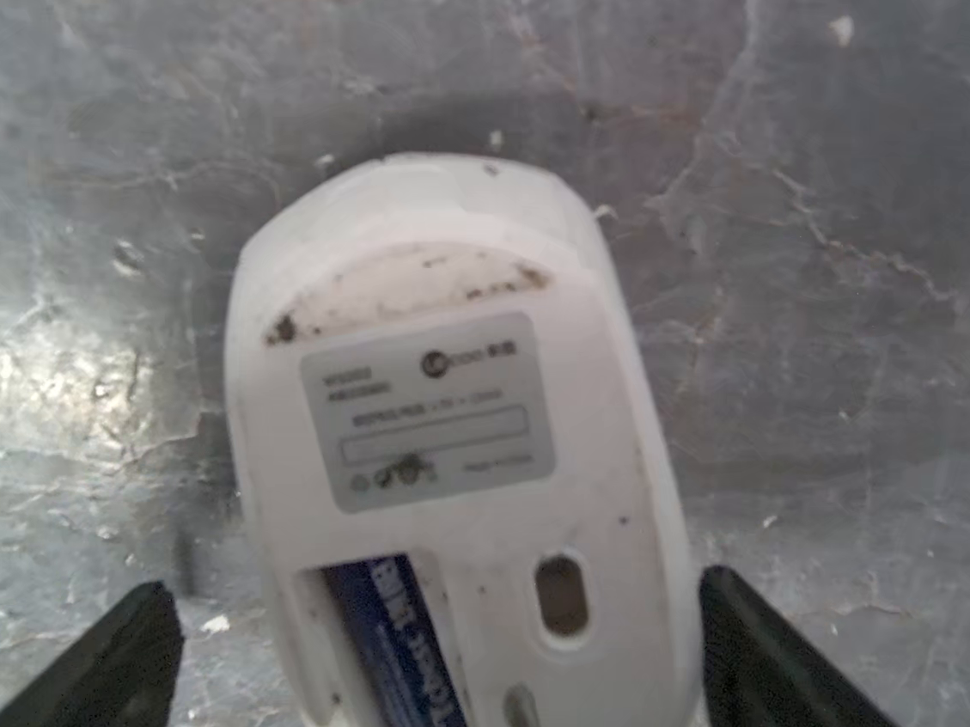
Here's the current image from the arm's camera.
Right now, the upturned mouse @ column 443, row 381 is 5 centimeters from the gripper tips.
